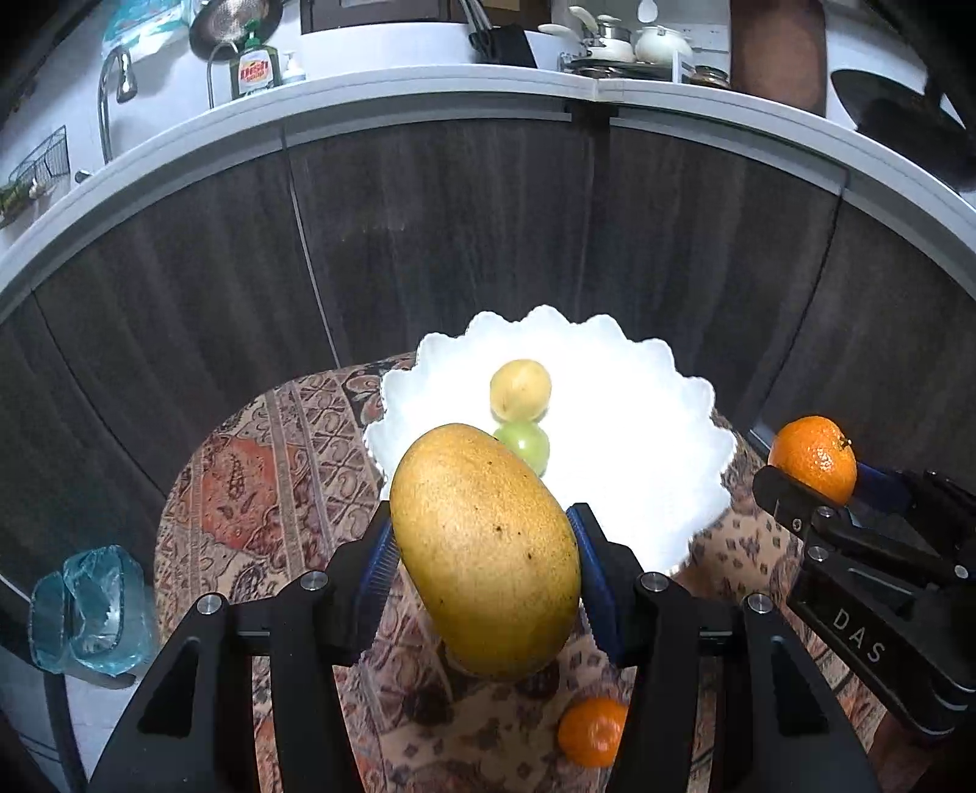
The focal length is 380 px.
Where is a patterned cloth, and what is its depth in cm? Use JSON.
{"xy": [282, 483], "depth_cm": 30.6}
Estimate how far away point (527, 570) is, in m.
0.08
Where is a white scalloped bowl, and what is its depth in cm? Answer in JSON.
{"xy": [635, 441], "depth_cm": 32.0}
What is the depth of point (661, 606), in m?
0.06
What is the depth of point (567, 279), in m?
0.62
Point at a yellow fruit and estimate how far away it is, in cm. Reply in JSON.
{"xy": [486, 540], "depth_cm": 8.4}
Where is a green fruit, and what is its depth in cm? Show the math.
Location: (523, 438)
Endpoints: (506, 422), (548, 459)
Apparent size = √((548 − 506)² + (459 − 422)²) = 56 px
Real size ≈ 4.2 cm
Depth = focal length × real size / apparent size = 380 × 4.2 / 56 = 28.5 cm
